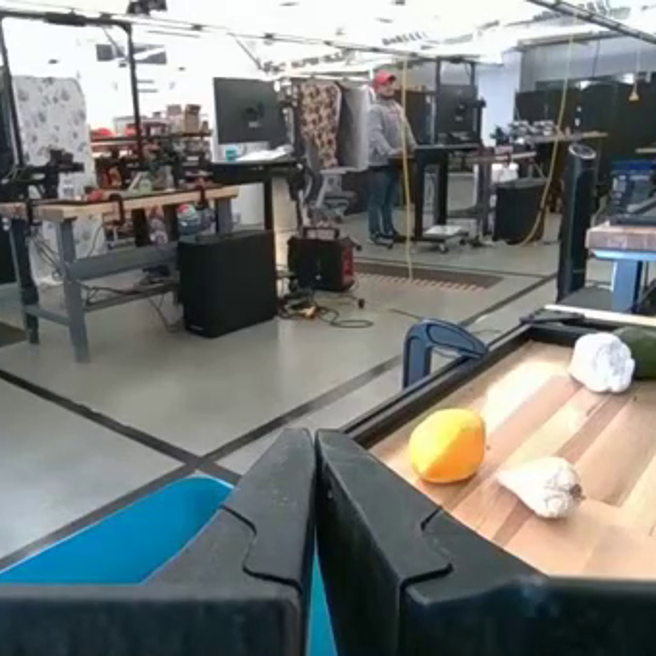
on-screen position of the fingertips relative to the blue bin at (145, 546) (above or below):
above
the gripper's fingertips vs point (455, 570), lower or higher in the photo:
higher
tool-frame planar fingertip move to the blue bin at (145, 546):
left 0.07m; down 0.16m
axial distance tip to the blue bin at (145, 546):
0.18m
